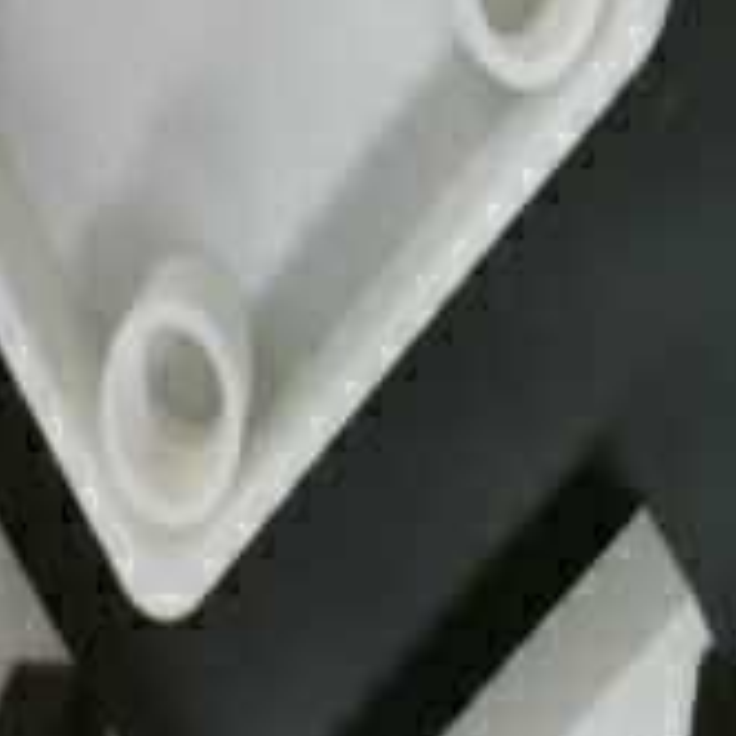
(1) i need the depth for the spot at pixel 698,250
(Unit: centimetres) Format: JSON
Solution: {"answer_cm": 19.8}
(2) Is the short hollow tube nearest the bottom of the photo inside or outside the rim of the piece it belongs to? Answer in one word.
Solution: Inside
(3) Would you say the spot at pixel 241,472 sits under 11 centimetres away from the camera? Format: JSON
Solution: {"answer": false}
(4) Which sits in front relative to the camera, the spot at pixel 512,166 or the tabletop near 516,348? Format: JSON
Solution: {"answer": "spot at pixel 512,166"}
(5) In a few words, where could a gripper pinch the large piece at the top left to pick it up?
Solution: By its raised outer rim
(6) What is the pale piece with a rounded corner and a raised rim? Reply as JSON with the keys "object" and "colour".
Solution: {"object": "shallow tray-like part or lid", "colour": "white"}
